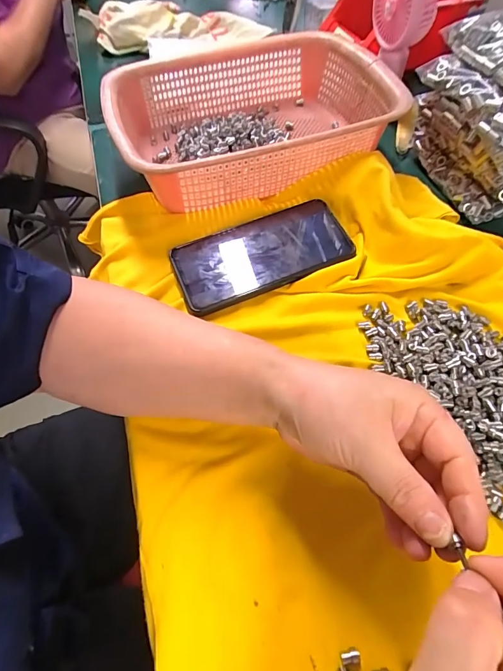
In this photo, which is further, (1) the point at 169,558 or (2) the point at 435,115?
(2) the point at 435,115

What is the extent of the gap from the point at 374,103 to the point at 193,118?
0.229 m

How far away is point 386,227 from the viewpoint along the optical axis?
0.338 meters

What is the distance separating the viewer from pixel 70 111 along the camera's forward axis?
3.072ft

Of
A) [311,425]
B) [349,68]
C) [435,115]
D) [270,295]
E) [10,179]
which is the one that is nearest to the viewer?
[311,425]

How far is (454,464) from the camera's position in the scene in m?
0.170

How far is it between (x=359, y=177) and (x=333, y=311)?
138mm

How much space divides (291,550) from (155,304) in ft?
0.600

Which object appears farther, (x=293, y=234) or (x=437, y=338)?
(x=293, y=234)

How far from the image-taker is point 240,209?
0.370m

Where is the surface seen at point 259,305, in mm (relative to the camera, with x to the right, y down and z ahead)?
(7, -27, 328)

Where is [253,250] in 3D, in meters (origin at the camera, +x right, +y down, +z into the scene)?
(0.002, -0.079, 0.344)

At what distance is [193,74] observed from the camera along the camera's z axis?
17.25 inches

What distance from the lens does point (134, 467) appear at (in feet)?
0.841

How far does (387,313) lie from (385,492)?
0.181m

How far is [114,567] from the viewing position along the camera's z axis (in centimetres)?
42.8

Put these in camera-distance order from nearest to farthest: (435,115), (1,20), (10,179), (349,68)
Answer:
(435,115) < (349,68) < (1,20) < (10,179)

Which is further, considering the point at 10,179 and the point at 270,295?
the point at 10,179

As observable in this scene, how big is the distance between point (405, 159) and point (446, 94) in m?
0.084

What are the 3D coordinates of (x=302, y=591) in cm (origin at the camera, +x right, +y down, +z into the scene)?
(3.0, 15.1, 21.2)

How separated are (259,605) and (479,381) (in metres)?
0.214

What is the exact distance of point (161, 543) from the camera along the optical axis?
0.749 feet

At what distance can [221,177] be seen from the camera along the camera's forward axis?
13.67 inches
